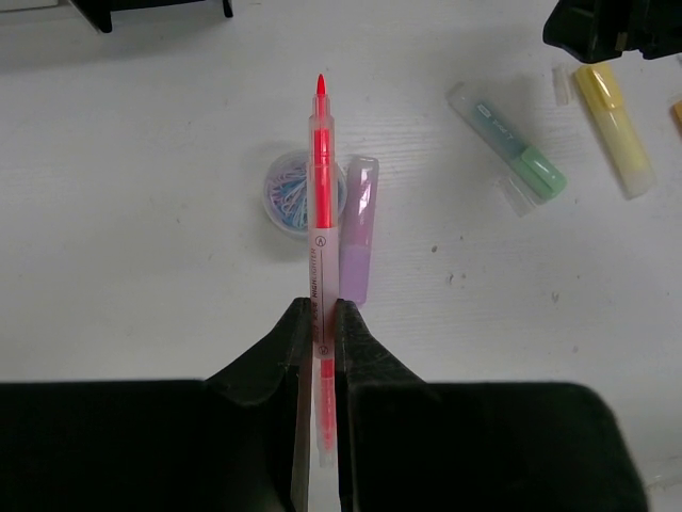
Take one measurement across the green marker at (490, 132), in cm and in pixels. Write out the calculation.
Actual size ≈ 12.0 cm
Opposite edges: (451, 93), (555, 196)
Apparent size = √((555 − 451)² + (196 − 93)²) = 146 px
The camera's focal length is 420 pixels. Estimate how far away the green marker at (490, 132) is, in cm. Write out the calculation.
Distance from the camera = focal length × actual size ÷ apparent size = 420 × 12.0 ÷ 146 = 34.5 cm
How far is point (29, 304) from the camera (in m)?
0.323
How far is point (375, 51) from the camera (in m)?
0.346
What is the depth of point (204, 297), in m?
0.330
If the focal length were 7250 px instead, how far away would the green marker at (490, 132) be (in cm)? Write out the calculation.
Distance from the camera = focal length × actual size ÷ apparent size = 7250 × 12.0 ÷ 146 = 595.9 cm
